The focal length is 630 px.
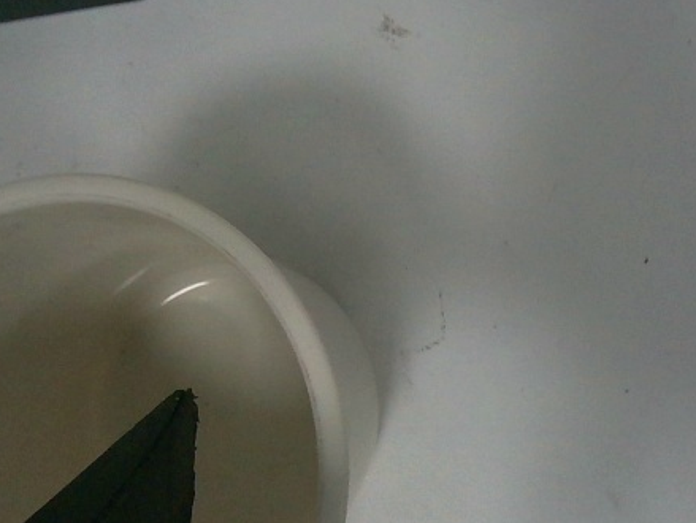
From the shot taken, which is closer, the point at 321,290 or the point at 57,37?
the point at 321,290

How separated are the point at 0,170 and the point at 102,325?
66 millimetres

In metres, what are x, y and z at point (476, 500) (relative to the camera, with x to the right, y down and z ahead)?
(0.036, 0.066, 0.173)

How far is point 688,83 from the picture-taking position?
17.9 centimetres

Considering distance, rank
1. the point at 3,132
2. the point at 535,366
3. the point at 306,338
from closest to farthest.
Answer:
the point at 306,338 < the point at 535,366 < the point at 3,132

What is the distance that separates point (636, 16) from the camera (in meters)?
0.183

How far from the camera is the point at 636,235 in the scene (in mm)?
175

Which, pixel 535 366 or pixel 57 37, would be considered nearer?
pixel 535 366

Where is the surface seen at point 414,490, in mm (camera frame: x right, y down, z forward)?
(19, 64, 176)

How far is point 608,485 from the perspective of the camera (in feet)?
0.553

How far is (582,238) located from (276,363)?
0.313 ft

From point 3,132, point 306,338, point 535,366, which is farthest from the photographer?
point 3,132

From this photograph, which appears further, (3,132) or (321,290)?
(3,132)

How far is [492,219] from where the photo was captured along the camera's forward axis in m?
0.182

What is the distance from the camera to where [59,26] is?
0.210 meters

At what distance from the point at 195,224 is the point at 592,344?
0.393ft

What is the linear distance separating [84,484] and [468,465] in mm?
120

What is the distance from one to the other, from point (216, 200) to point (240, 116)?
2.7cm

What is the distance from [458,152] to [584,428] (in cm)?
8.6

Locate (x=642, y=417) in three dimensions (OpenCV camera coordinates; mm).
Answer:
(81, 43, 169)

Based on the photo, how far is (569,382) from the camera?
173mm

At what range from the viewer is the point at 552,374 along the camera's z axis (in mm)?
174

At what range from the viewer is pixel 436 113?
0.188 meters
